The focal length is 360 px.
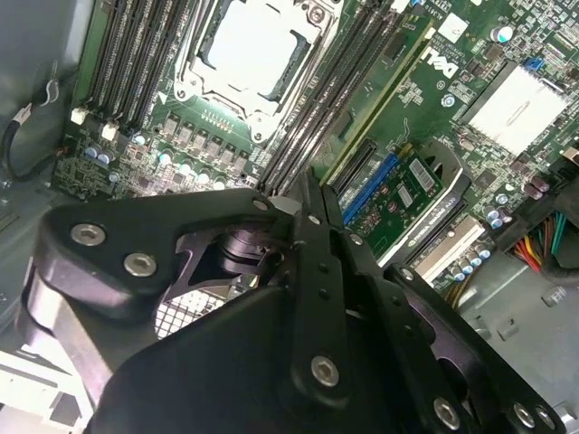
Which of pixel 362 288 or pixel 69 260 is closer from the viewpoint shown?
pixel 69 260

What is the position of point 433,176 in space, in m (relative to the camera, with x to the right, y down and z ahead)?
(0.078, -0.020, 0.192)

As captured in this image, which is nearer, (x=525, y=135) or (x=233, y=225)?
(x=233, y=225)

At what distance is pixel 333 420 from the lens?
0.06 m

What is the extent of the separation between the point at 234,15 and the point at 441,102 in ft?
0.45

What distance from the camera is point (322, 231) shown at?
0.410 ft

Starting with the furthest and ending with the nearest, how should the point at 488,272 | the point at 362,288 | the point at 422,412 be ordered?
the point at 488,272, the point at 362,288, the point at 422,412

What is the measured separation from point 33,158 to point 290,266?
0.21m

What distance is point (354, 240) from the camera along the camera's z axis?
132 millimetres

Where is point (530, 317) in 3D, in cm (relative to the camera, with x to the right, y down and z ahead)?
(16.3, 7.0, 23.9)

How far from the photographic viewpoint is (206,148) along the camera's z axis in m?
0.25

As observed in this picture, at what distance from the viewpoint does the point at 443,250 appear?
0.28m

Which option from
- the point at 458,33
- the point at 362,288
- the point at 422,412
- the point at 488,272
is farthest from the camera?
the point at 488,272

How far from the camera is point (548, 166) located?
0.25 metres

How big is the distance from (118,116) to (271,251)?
17.5 centimetres

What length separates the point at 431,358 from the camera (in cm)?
8.1

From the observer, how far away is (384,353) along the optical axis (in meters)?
0.08

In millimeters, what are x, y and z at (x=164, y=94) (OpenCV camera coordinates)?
(-80, -78, 231)

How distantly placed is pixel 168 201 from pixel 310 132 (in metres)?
0.16

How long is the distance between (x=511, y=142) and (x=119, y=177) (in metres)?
0.27

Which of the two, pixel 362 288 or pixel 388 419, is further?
pixel 362 288

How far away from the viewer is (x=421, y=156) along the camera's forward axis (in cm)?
21.4
